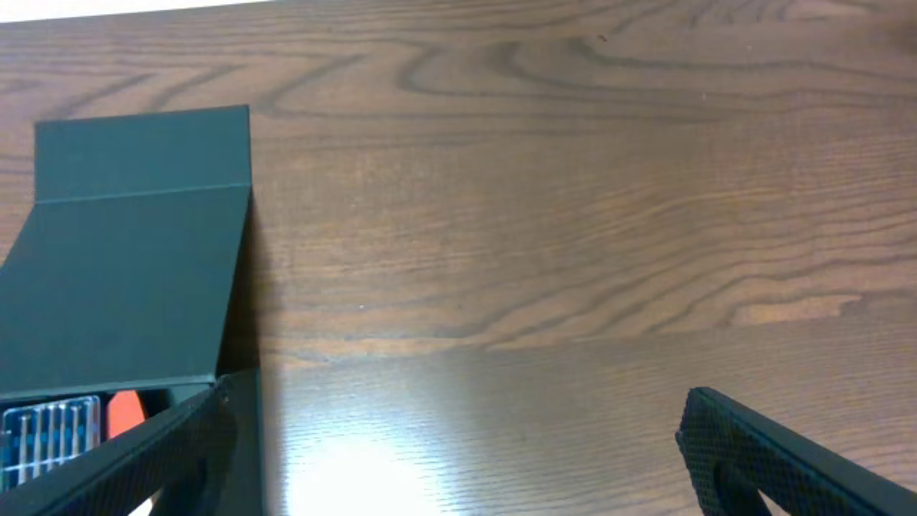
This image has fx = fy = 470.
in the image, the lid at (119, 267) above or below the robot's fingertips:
above
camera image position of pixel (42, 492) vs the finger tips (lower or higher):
lower
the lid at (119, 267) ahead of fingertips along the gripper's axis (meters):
0.275
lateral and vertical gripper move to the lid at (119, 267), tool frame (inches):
left: 11.2, down: 3.9
